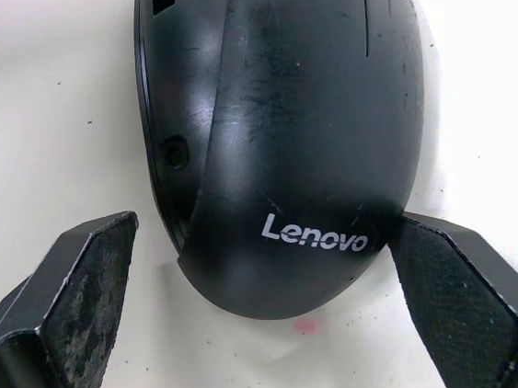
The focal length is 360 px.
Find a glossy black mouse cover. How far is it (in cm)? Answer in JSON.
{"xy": [282, 87], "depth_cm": 8.0}
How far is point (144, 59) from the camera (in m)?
0.096
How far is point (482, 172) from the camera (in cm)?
10.9
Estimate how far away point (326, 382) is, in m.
0.105
